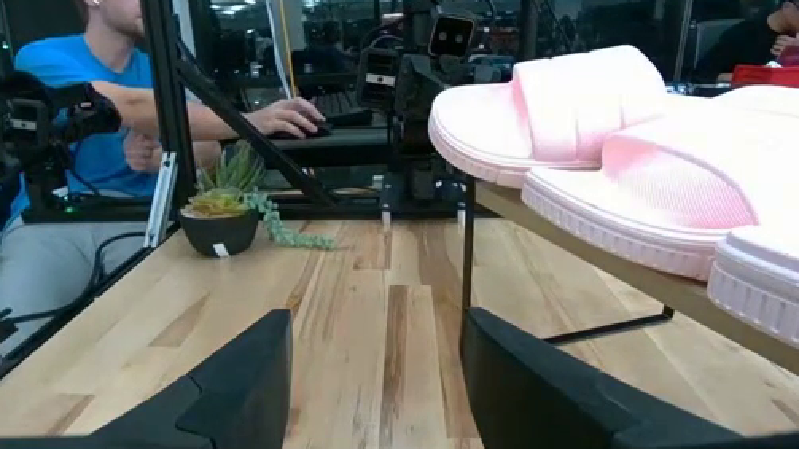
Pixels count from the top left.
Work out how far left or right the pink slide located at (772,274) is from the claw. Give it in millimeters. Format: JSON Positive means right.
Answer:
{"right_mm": 124}
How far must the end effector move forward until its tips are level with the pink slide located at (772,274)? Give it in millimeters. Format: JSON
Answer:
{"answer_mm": 49}
